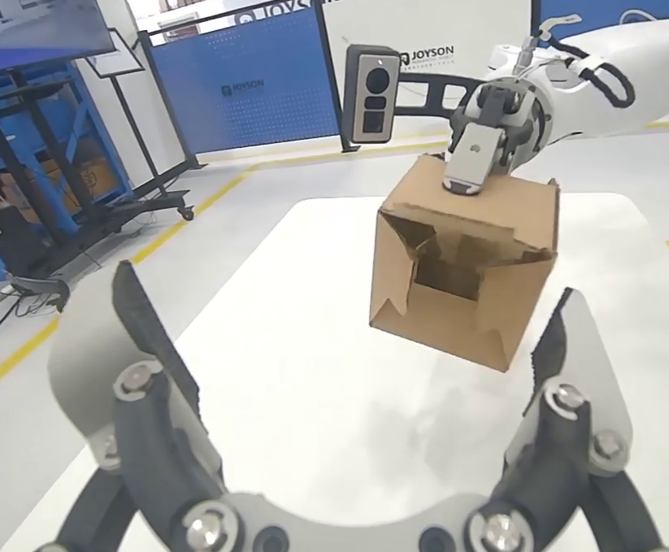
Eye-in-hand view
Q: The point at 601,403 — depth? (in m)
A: 0.080 m
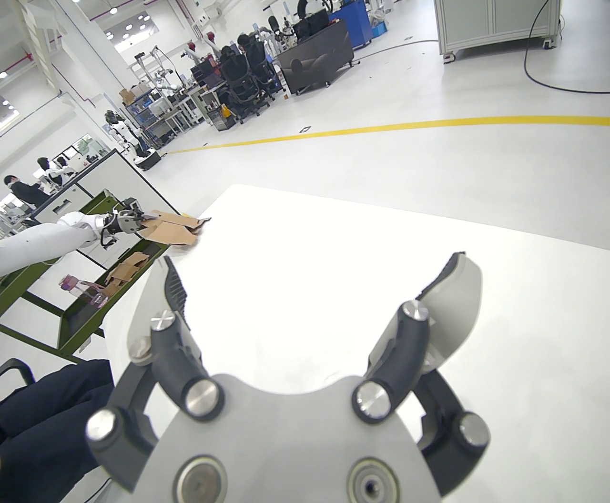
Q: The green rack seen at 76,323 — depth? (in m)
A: 0.868 m
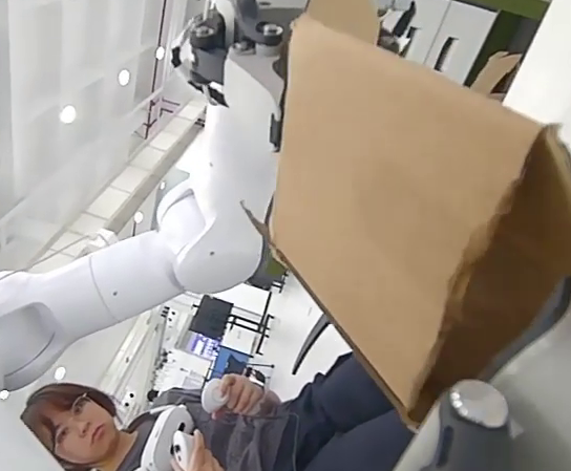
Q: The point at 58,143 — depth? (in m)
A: 5.964 m
